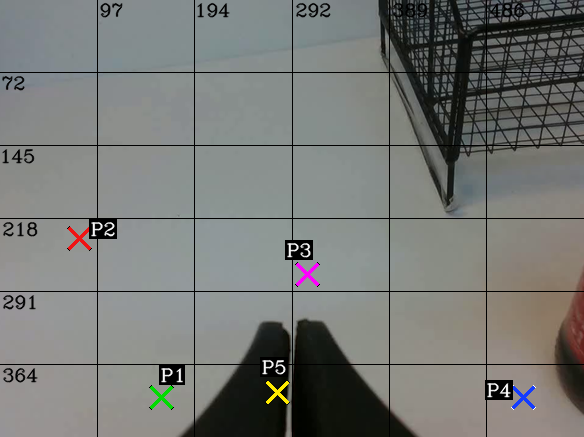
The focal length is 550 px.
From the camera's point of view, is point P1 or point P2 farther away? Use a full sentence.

Comparing how far point P2 and point P1 are from the camera, the farther is point P2.

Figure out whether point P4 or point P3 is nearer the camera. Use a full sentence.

Between point P3 and point P4, the one more in the foreground is point P4.

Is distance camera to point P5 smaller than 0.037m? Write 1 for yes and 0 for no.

0

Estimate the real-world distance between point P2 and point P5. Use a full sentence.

The Euclidean distance from point P2 to point P5 measures 0.328m.

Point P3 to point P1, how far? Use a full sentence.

The real-world distance between point P3 and point P1 is approximately 0.108m.

